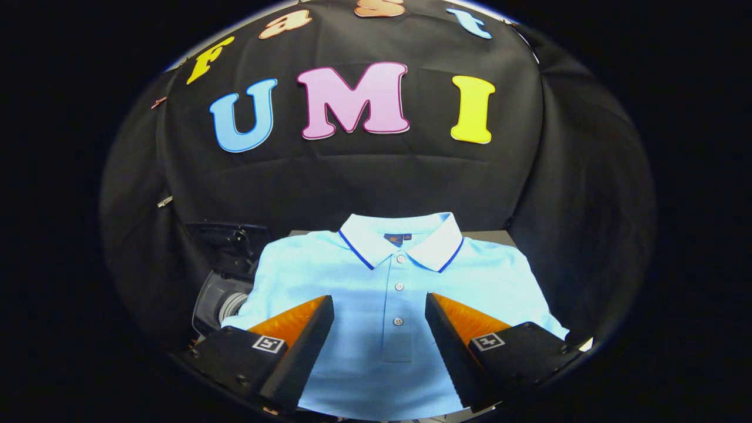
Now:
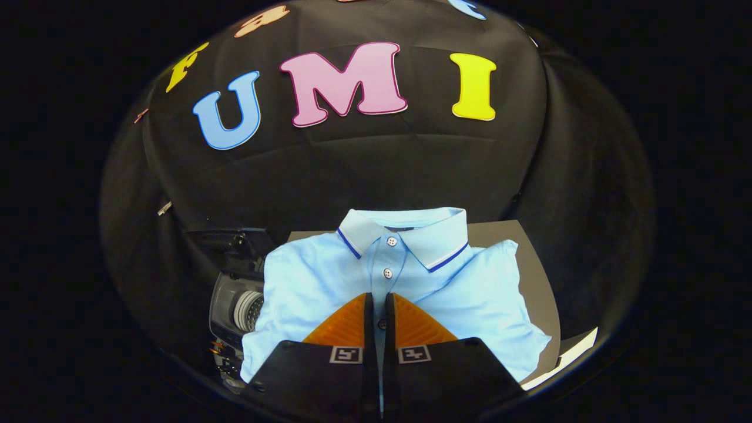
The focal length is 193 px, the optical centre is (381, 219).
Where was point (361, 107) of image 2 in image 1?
[366, 125]
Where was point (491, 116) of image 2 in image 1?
[487, 139]
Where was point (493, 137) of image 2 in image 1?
[487, 159]
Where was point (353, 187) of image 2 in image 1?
[352, 202]
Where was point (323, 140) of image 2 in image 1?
[328, 154]
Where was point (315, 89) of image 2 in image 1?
[326, 104]
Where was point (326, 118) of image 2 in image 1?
[334, 133]
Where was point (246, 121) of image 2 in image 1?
[259, 127]
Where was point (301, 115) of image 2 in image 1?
[311, 128]
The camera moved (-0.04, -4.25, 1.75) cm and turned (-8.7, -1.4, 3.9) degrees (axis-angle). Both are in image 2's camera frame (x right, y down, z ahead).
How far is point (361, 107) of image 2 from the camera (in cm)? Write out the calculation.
Match in image 1: (366, 125)
Lens distortion: too large to triangulate
Estimated depth: about 47.4 cm
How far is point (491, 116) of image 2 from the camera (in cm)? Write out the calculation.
Match in image 1: (487, 139)
Lens distortion: too large to triangulate
Estimated depth: about 45.9 cm
